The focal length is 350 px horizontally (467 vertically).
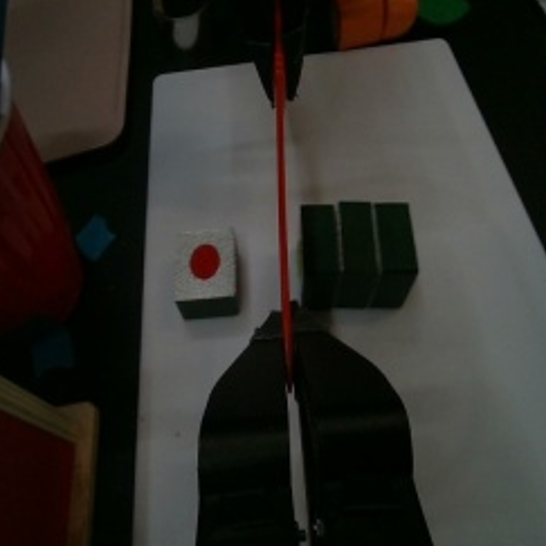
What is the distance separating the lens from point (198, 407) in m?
0.166

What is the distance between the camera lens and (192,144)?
9.17 inches

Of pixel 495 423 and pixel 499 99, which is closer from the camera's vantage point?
pixel 495 423

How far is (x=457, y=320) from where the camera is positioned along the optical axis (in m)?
0.180

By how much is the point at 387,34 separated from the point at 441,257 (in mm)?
155

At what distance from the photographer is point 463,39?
0.907ft

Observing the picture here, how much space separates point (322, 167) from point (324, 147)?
1.4 cm

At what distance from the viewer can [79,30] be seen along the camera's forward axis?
30.1 centimetres

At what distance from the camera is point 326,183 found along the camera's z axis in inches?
8.76

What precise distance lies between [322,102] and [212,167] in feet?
0.302

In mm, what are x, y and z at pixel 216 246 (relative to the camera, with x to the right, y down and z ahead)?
(-30, -11, 184)

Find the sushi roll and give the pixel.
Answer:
(358, 255)

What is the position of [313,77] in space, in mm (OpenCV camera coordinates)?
(31, -113, 266)

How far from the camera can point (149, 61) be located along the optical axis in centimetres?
27.6

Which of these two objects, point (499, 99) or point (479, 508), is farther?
point (499, 99)

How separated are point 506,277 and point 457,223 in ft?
0.113

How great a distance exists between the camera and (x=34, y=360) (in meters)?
0.181
